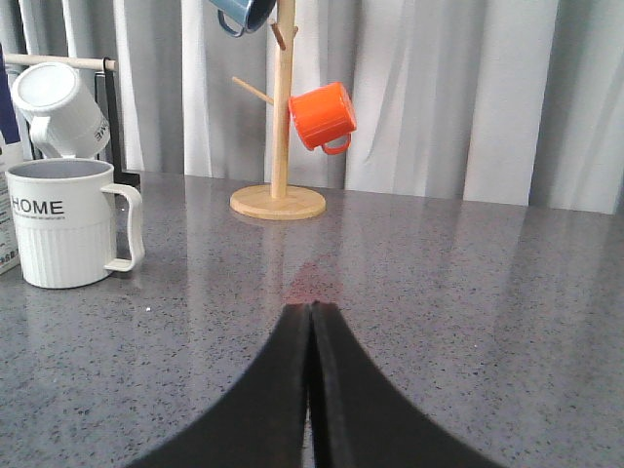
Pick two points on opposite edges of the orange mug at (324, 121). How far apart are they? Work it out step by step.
True size: about 7.3 cm
Edge pixels: (297, 131), (353, 112)
Apparent size = sqrt((353 - 297)^2 + (131 - 112)^2) = 59 px
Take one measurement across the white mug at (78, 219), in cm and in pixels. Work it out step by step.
True size: about 11.8 cm
Edge pixels: (69, 159), (88, 282)
Apparent size = sqrt((88 - 69)^2 + (282 - 159)^2) = 124 px
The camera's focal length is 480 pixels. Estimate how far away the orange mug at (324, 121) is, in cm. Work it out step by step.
Distance from the camera = focal length * true size / apparent size = 480 * 7.3 / 59 = 59.4 cm
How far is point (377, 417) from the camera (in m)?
0.068
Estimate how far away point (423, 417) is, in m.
0.069
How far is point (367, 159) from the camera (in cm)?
74.9
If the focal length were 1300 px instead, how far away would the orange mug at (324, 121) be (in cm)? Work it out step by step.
Distance from the camera = focal length * true size / apparent size = 1300 * 7.3 / 59 = 160.8 cm
